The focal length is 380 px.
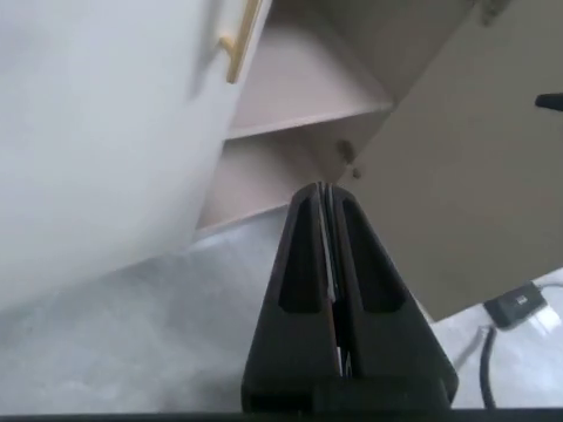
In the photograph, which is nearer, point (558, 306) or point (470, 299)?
point (470, 299)

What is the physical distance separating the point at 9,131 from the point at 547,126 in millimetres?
683

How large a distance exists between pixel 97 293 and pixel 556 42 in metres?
0.88

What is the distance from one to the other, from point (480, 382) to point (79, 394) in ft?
3.00

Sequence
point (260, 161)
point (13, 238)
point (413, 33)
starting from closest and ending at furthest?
point (13, 238) < point (413, 33) < point (260, 161)

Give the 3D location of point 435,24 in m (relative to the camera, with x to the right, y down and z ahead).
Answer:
(0.263, -0.319, 0.642)

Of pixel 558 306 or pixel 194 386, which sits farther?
pixel 558 306

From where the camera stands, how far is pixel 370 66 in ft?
2.55

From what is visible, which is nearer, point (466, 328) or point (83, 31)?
point (83, 31)

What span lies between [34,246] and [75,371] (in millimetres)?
303

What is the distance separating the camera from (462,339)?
1.01 metres

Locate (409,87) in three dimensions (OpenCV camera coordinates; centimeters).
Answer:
(24.5, -23.5, 72.0)

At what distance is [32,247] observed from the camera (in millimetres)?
516

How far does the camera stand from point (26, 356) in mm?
676

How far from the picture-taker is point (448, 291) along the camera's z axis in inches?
32.36

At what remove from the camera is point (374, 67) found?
766mm

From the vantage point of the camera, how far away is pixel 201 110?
1.476ft

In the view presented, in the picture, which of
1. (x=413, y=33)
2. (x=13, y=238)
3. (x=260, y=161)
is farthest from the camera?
(x=260, y=161)

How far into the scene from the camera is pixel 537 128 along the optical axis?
1.890ft

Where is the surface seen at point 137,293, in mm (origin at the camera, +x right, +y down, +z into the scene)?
(-294, 170, 795)

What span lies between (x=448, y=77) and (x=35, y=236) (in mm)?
679

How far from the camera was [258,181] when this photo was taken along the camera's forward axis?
908mm

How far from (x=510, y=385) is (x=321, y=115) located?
89.2cm
